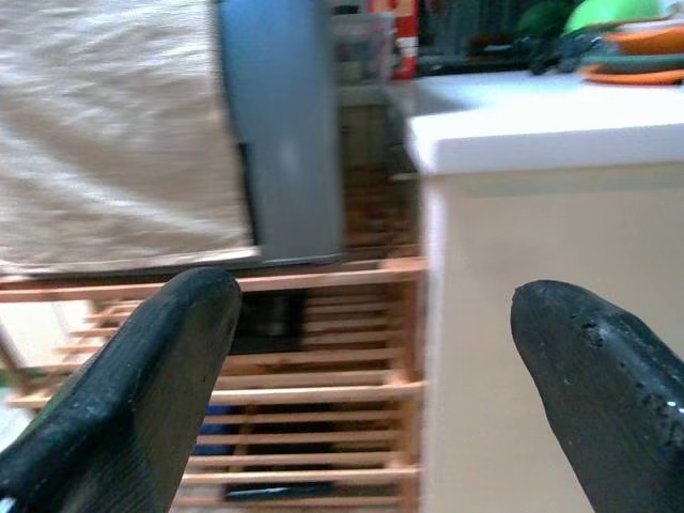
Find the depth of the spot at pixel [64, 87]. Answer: Roughly 46.0 cm from the viewpoint.
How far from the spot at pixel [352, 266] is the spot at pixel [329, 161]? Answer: Looks like 14.5 cm.
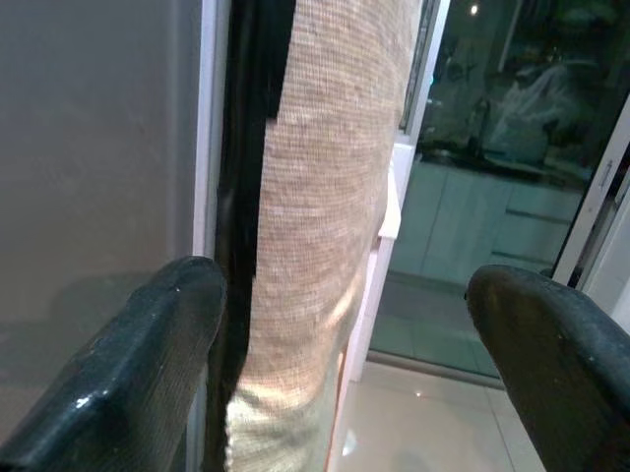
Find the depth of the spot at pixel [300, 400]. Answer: Roughly 14.6 cm from the viewpoint.
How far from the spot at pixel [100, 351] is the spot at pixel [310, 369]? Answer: Looks like 9.4 cm.
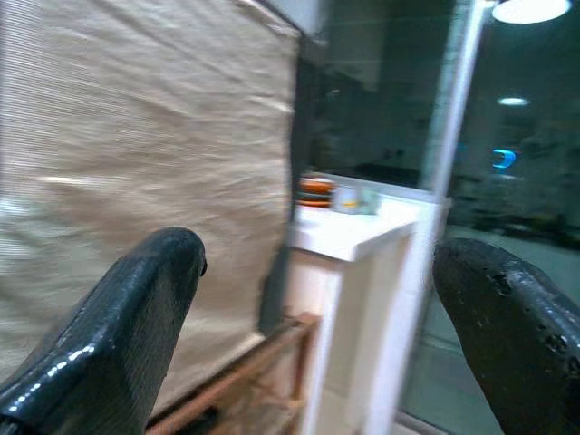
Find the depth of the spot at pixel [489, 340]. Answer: Roughly 7.6 cm from the viewpoint.
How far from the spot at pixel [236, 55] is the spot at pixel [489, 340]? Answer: Looks like 37.3 cm.
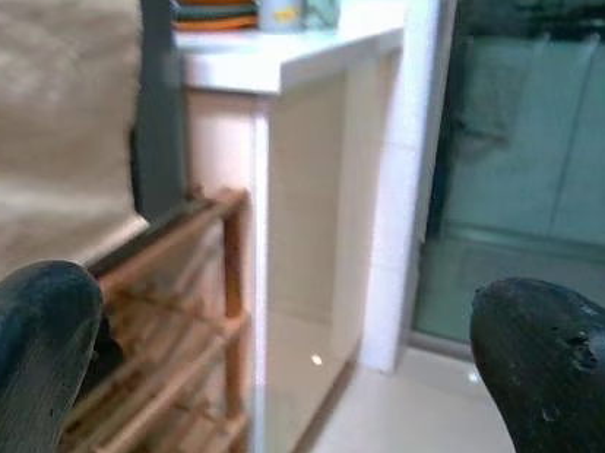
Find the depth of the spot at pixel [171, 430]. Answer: Roughly 83.1 cm from the viewpoint.
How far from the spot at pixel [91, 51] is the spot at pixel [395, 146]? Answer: Looks like 82.2 cm.
